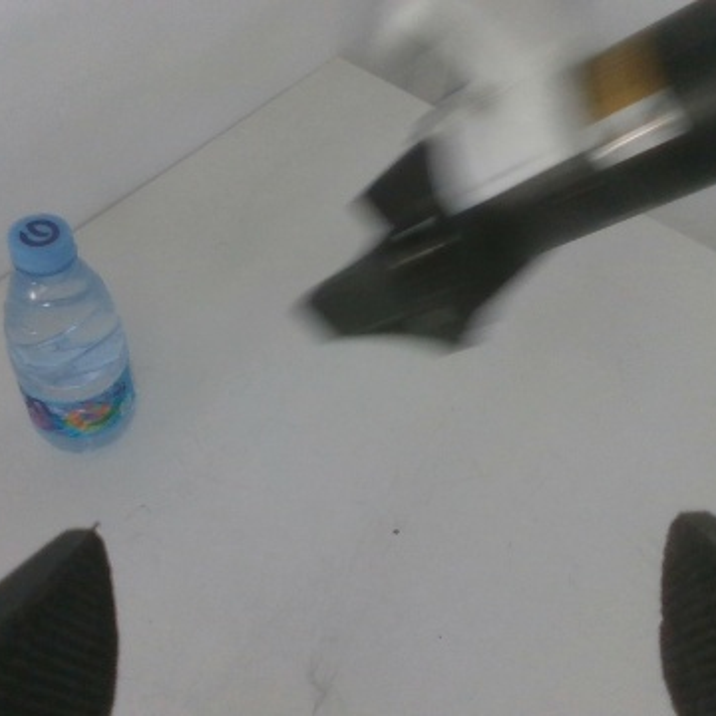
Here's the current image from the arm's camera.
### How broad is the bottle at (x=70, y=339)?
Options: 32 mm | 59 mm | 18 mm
59 mm

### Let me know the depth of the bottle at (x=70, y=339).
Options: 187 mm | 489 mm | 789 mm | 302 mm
489 mm

